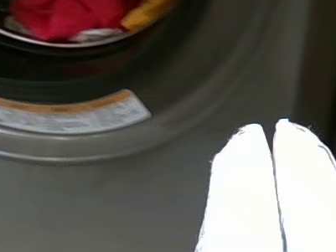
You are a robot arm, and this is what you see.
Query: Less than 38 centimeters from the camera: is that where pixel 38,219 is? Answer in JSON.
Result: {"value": false}
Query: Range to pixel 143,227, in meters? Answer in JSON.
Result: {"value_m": 0.686}
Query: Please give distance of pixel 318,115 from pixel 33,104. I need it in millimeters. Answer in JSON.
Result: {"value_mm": 307}
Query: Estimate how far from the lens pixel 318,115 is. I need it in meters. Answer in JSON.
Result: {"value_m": 0.529}
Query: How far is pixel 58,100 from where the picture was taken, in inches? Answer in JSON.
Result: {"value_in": 24.0}
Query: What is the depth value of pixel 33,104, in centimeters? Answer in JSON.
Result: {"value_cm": 61.8}
